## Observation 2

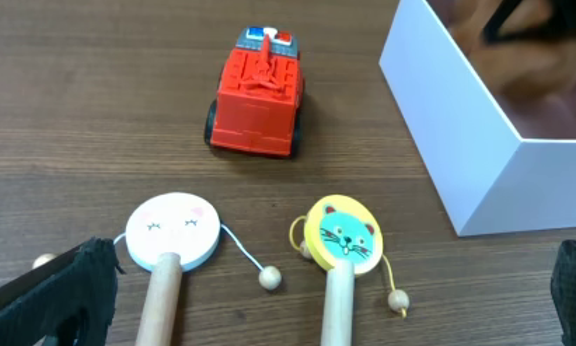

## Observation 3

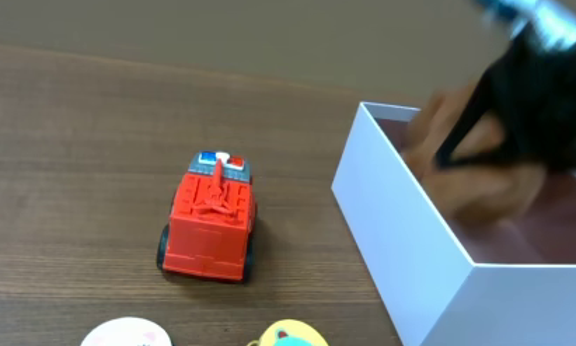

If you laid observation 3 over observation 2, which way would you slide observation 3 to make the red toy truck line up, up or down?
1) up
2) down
1
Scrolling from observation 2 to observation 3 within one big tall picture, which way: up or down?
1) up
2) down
1
